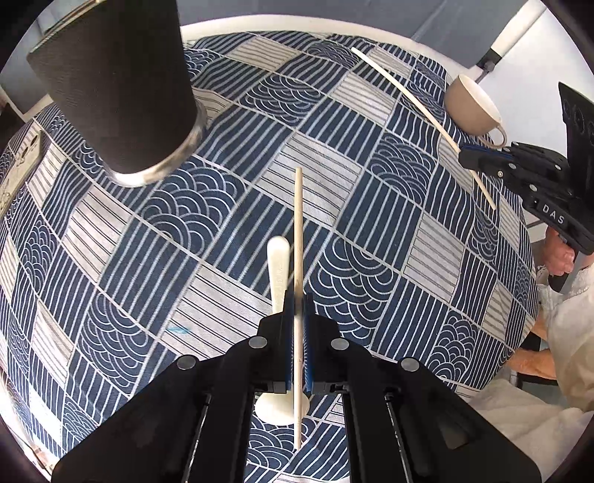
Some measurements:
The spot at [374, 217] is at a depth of 19.6 cm.
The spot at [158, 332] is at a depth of 14.4 cm.
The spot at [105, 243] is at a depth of 14.9 cm.
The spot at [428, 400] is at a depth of 4.8 cm.
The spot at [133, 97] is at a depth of 9.2 cm.
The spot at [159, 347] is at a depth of 14.1 cm.
